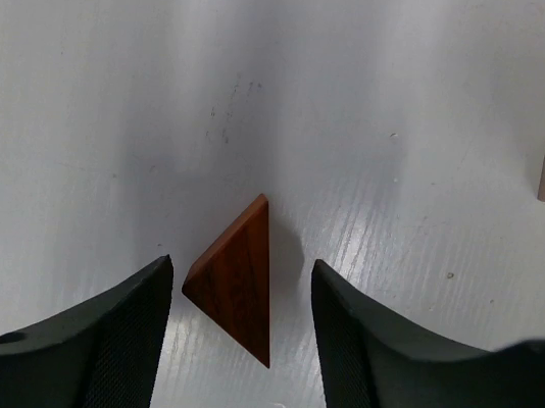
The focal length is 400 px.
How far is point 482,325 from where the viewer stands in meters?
0.17

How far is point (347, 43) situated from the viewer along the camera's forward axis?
153mm

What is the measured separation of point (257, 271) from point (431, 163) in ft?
0.28

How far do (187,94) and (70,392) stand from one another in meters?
0.11

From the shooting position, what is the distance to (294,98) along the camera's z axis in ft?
0.51

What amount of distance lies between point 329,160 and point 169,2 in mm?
83

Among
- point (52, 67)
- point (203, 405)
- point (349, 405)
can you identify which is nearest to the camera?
point (349, 405)

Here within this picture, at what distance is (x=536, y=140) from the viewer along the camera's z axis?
16.5 centimetres

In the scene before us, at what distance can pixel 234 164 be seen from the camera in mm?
155

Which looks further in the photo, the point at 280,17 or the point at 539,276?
the point at 539,276

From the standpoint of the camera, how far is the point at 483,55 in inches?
6.25

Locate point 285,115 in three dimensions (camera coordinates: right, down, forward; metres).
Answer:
(0.005, -0.034, 0.155)

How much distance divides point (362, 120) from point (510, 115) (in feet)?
0.20

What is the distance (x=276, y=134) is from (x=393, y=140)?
0.05 metres

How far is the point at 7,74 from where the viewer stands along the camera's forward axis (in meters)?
0.14

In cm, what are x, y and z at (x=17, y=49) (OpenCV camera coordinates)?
(-9.3, -5.7, 14.3)

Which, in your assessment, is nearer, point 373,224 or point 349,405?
point 349,405

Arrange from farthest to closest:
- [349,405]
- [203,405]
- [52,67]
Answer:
[203,405] > [52,67] > [349,405]

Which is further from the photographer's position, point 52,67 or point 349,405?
point 52,67

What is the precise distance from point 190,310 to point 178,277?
15 mm

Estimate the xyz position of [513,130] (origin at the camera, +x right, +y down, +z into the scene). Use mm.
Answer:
(96, -29, 164)

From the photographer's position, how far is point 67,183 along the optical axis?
0.494 ft

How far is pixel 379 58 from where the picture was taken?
0.15 metres
